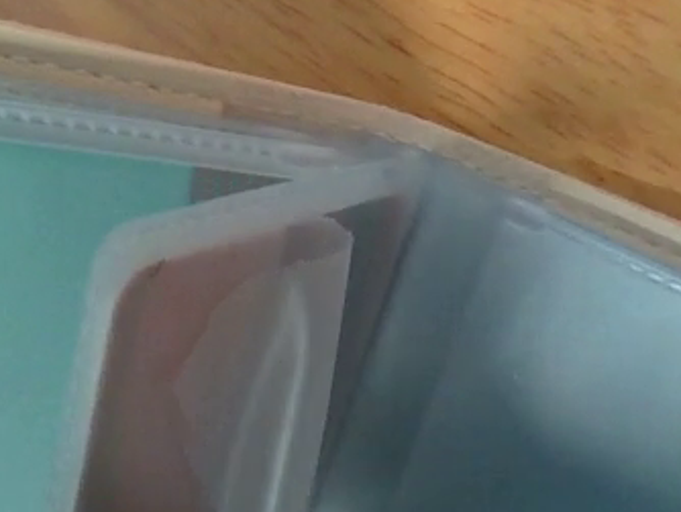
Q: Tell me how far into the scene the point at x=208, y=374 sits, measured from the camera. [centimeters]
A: 8.4 cm from the camera.
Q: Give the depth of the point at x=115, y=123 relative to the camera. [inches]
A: It's about 3.1 in away.
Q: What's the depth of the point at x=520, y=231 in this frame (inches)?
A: 3.7 in or so.
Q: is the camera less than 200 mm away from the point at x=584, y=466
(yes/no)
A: yes
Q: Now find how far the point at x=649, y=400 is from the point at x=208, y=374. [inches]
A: Close to 1.8 in.
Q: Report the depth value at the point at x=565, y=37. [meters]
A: That's 0.090 m.
